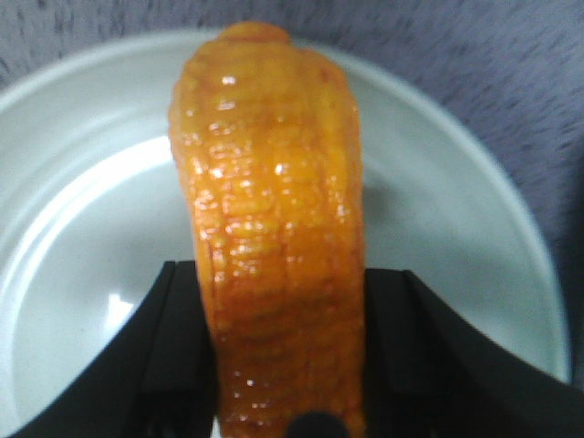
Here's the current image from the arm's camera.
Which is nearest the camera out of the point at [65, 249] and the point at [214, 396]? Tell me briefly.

It's the point at [214, 396].

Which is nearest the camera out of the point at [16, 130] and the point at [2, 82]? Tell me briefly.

It's the point at [16, 130].

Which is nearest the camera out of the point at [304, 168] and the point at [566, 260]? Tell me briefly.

It's the point at [304, 168].

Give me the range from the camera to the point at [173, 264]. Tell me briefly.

Depth: 0.11 m.

